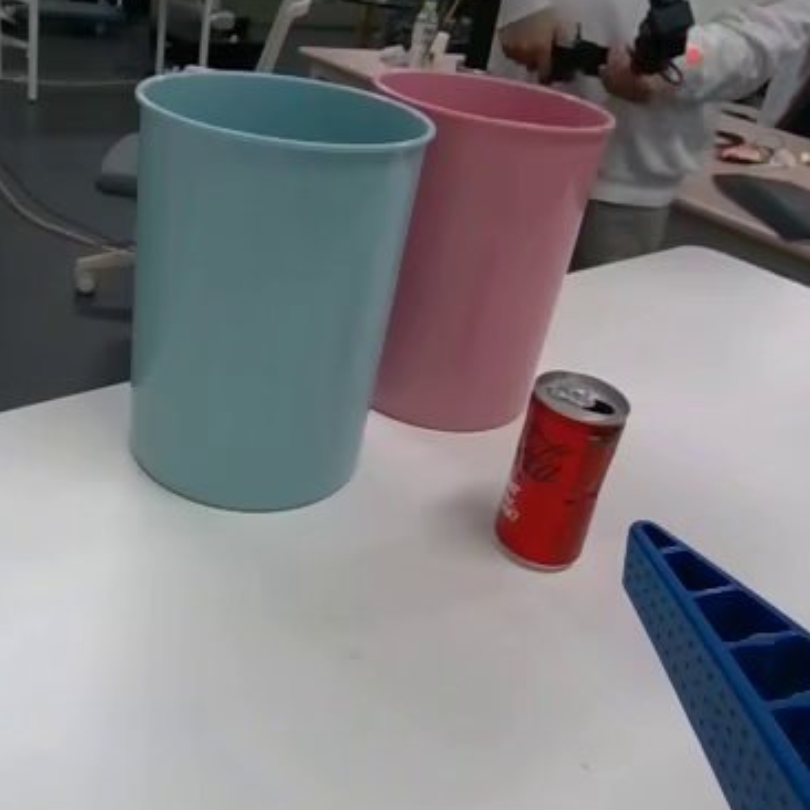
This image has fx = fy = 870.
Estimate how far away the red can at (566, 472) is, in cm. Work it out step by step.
True size: about 4.2 cm
Edge pixels: (517, 459), (600, 482)
Size in the image = sqrt((600 - 517)^2 + (482 - 459)^2) = 86 px
Depth = focal length * true size / size in the image = 870 * 4.2 / 86 = 42.5 cm
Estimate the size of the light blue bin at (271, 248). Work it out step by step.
True size: about 24.2 cm
Edge pixels: (269, 511), (286, 77)
Size in the image = sqrt((286 - 269)^2 + (511 - 77)^2) = 434 px
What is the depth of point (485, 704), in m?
0.381
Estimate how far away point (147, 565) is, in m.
0.412
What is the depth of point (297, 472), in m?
0.458
